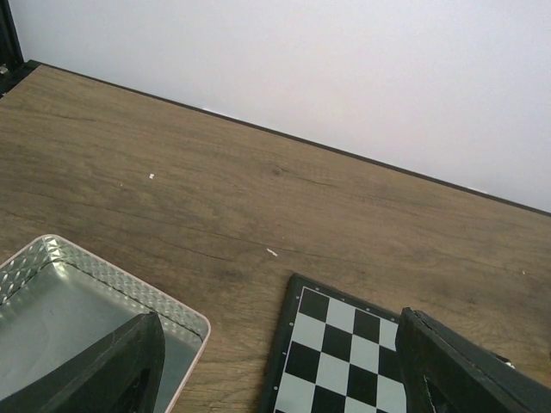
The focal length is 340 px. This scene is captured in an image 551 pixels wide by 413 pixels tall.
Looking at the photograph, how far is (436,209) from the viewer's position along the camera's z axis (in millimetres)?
576

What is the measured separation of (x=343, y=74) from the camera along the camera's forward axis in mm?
520

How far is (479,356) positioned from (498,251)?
59.1 centimetres

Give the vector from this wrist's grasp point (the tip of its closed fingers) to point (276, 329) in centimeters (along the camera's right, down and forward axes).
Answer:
(-0.3, 8.8, 25.1)

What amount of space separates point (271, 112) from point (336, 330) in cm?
37.4

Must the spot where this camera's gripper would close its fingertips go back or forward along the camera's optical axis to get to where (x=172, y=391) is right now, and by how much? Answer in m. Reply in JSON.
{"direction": "forward", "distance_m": 0.194}

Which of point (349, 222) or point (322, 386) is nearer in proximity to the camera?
point (322, 386)

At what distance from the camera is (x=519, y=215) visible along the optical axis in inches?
25.49

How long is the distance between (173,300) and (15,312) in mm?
136

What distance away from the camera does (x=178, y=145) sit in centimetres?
48.2

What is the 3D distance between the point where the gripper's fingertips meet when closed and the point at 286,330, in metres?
0.258

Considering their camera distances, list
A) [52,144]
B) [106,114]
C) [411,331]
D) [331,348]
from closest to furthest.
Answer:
[411,331] < [331,348] < [52,144] < [106,114]

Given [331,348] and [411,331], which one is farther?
[331,348]

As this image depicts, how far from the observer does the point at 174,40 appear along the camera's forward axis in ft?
1.615

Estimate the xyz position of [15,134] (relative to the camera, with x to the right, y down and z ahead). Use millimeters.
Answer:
(-322, -91, 406)

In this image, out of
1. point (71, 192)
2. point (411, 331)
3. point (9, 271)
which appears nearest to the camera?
point (411, 331)

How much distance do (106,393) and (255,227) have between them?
36.6cm

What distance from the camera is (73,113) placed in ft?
1.503

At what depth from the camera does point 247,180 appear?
48.0cm

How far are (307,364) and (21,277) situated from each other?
0.885ft

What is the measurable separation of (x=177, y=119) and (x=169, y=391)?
1.244ft

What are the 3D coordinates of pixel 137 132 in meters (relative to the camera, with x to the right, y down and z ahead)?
(-0.200, -0.109, 0.474)

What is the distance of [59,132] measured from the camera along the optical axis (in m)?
0.430

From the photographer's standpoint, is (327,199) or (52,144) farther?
(327,199)

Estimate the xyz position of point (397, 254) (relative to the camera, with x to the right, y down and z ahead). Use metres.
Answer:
(0.168, 0.064, 0.479)

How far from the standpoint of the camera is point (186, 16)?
18.42 inches

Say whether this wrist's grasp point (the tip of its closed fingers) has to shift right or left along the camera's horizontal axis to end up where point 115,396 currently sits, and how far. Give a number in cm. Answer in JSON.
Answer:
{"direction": "left", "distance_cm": 3.5}
